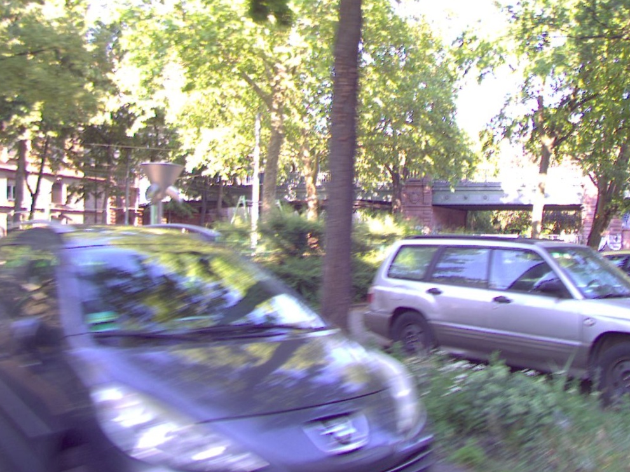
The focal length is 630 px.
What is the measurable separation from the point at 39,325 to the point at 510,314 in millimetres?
4832

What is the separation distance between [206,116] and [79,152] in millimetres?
12353

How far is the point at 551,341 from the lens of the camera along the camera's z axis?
617 cm

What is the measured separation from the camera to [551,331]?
618 cm

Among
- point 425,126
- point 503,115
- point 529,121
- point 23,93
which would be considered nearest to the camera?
point 23,93

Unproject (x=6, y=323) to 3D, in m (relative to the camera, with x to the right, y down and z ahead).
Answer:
(-1.81, 0.50, 3.68)

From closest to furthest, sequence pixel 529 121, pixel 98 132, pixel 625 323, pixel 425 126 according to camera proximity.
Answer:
pixel 625 323 → pixel 529 121 → pixel 425 126 → pixel 98 132

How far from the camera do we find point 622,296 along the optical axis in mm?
5830

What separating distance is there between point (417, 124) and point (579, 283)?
24426 mm

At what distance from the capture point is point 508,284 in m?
7.98

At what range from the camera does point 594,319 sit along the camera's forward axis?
5886 mm

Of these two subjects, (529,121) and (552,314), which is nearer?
(552,314)

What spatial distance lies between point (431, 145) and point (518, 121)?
11.3m

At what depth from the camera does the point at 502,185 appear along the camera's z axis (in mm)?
53279

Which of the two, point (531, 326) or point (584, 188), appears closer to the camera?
point (531, 326)

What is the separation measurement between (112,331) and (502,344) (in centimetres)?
391

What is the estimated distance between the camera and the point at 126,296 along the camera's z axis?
4938mm

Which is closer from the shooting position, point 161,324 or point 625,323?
point 161,324

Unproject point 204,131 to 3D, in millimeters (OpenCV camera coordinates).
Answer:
(-5925, -5371, 33771)

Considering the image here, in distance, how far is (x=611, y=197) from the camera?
33437mm

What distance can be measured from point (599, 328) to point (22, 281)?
15.8 ft

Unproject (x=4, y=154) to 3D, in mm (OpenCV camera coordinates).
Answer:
(-24315, -6131, 49229)

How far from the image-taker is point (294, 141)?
41391 mm
